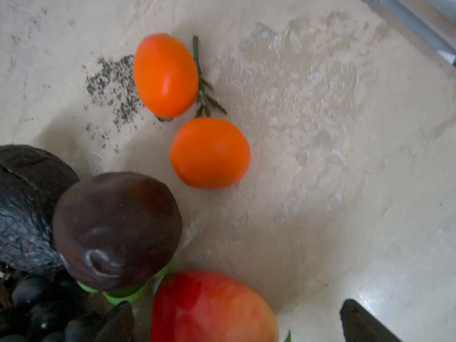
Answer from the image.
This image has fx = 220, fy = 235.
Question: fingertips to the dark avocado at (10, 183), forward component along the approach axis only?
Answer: Something like 4 cm.

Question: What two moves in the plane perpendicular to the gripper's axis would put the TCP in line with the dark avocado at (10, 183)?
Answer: Move the gripper 12 cm to the left and 4 cm up.

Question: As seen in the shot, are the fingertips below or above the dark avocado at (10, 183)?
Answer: The fingertips appear below the dark avocado at (10, 183) in the shot.

